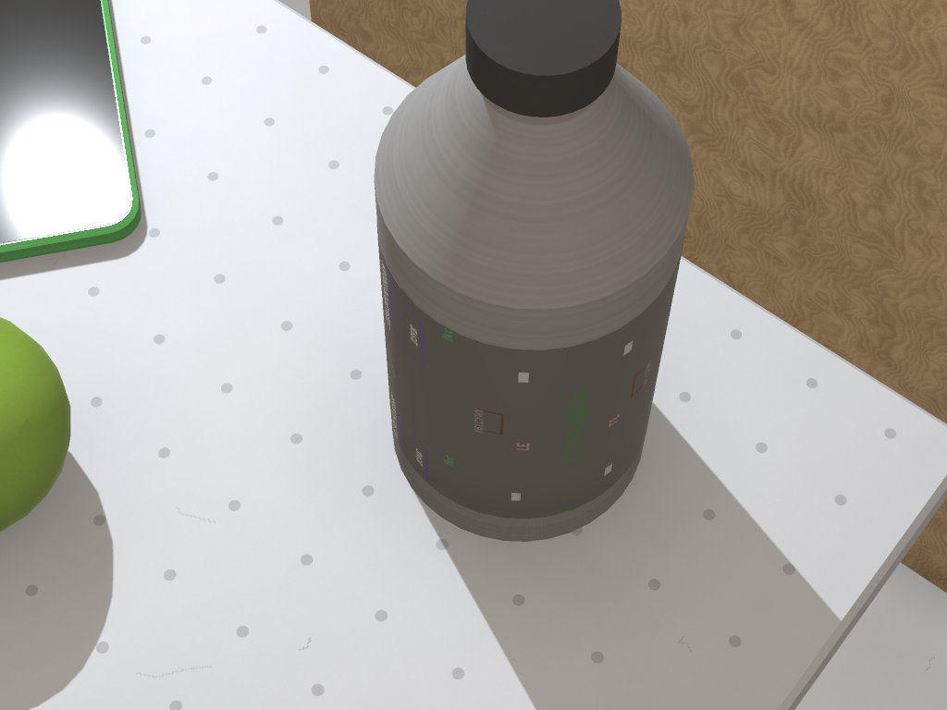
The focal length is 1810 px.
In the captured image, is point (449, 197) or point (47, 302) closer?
point (449, 197)

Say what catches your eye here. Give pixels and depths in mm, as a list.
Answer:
- bottle (528, 268): 372 mm

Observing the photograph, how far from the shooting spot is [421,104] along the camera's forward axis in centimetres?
38.4

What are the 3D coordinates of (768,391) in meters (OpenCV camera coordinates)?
(0.082, 0.010, 0.505)

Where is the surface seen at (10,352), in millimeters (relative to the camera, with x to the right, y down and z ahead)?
(-116, -1, 453)

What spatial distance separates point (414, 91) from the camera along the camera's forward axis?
400mm

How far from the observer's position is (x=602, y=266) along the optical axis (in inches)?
14.77

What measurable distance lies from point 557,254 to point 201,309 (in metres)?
0.174

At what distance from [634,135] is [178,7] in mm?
245

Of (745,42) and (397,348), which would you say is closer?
(397,348)

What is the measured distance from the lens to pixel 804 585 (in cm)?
47.7

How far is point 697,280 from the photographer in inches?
20.58

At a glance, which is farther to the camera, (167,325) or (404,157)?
(167,325)

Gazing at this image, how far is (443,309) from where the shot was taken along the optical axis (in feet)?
1.275

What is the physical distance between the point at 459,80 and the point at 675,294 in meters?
0.167

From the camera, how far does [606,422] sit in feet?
1.422

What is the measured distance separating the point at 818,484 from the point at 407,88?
0.176 m

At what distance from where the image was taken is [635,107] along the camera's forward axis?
1.227ft
